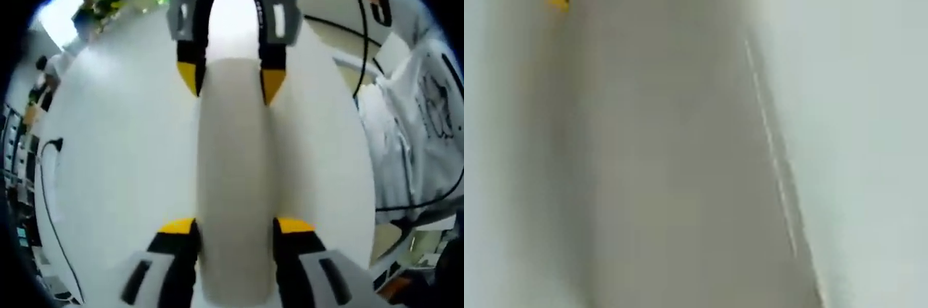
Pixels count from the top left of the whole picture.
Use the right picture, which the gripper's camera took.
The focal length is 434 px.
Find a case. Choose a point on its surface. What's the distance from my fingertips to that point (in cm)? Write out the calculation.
Where the fingertips would meet: pixel (764, 303), depth ≈ 12.8 cm
Case: pixel (693, 210), depth ≈ 10.3 cm
Forward = object depth − fingertip depth = 10.3 − 12.8 = -2.5 cm
Right of the fingertips ≈ -2.0 cm
Down from the fingertips ≈ -3.5 cm
Straight-line distance = √(forward² + right² + down²) = √((-2.5)² + (-2.0)² + (-3.5)²) = 4.7 cm
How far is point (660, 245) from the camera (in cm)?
10.1
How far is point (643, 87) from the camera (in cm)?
11.5
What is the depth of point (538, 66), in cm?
15.0
